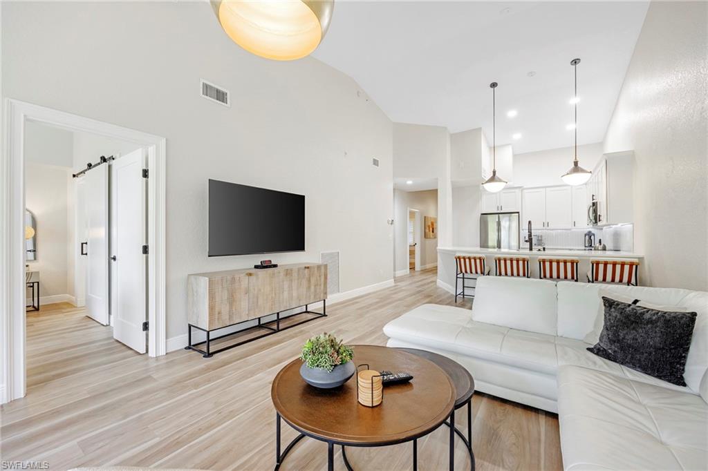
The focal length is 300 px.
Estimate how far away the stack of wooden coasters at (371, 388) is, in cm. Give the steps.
Opposite edges: (369, 369), (369, 407)
Real size across the view ~ 16.6 cm
Size in the image = 407 - 369 = 38 px
Depth = focal length * real size / size in the image = 300 * 16.6 / 38 = 131.1 cm
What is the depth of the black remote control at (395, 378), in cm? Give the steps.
Opposite edges: (381, 378), (413, 378)
Real size across the view ~ 15.7 cm
Size in the image = 413 - 381 = 32 px
Depth = focal length * real size / size in the image = 300 * 15.7 / 32 = 147.2 cm
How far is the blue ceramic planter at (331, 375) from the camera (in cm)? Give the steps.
Opposite edges: (300, 373), (356, 371)
Real size across the view ~ 26.1 cm
Size in the image = sqrt((356 - 300)**2 + (373 - 371)**2) = 56 px
Depth = focal length * real size / size in the image = 300 * 26.1 / 56 = 139.8 cm
